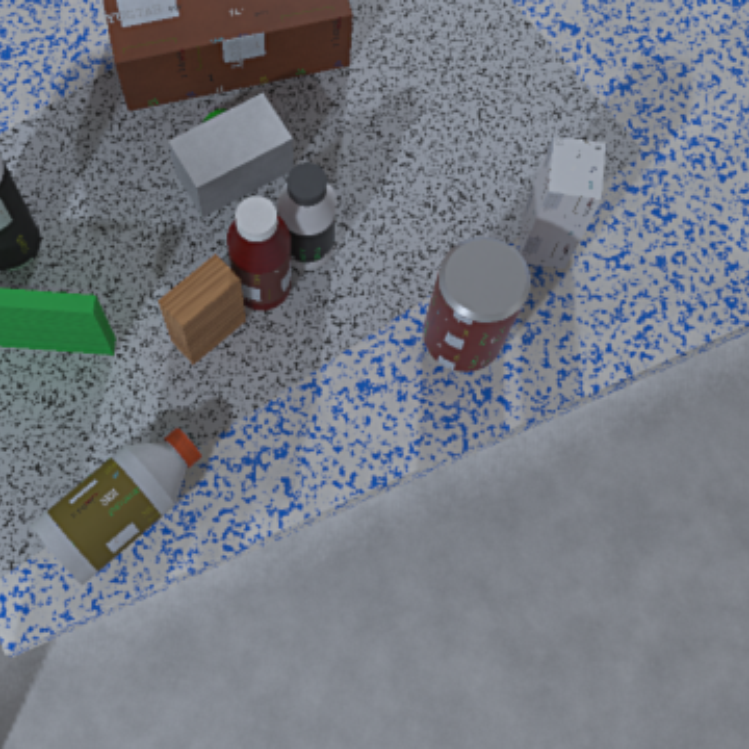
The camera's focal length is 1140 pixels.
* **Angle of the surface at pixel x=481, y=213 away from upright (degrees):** 90
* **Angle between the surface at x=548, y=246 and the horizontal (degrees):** 90
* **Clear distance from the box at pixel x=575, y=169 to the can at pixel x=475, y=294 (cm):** 5
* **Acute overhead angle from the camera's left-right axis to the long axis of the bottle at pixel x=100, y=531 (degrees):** 43
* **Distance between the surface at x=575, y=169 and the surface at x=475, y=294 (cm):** 12
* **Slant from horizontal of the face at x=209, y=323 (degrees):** 90
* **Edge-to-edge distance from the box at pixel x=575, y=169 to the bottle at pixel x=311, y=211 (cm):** 15
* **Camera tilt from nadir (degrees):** 18
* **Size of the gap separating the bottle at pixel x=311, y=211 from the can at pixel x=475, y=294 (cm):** 9
